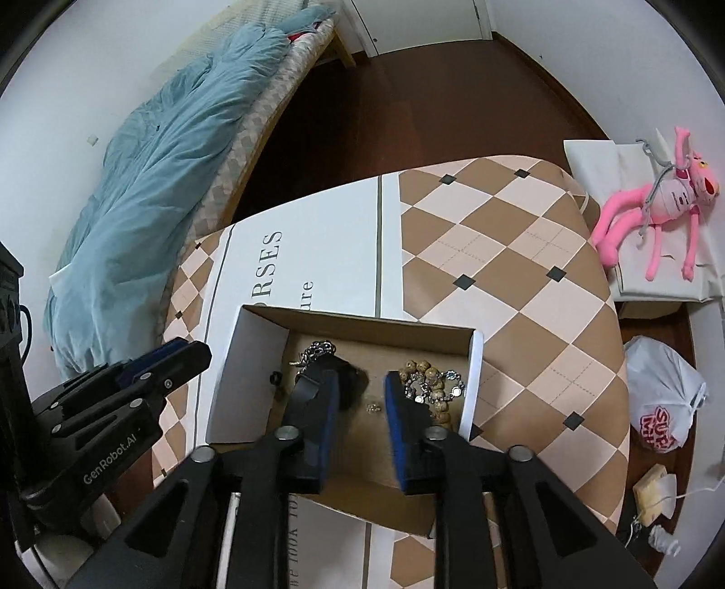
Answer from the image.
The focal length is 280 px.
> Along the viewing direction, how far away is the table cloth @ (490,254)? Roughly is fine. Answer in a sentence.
Along the camera's viewing axis, the table cloth @ (490,254) is 22 cm out.
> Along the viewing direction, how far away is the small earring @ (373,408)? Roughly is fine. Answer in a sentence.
Along the camera's viewing axis, the small earring @ (373,408) is 21 cm out.
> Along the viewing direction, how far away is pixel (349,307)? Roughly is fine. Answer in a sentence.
Along the camera's viewing axis, pixel (349,307) is 25 cm out.
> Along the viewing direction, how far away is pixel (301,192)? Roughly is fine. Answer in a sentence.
Along the camera's viewing axis, pixel (301,192) is 104 cm out.
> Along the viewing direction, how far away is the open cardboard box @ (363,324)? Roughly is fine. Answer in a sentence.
Along the camera's viewing axis, the open cardboard box @ (363,324) is 18 cm out.
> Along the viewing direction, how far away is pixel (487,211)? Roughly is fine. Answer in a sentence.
Along the camera's viewing axis, pixel (487,211) is 23 cm out.
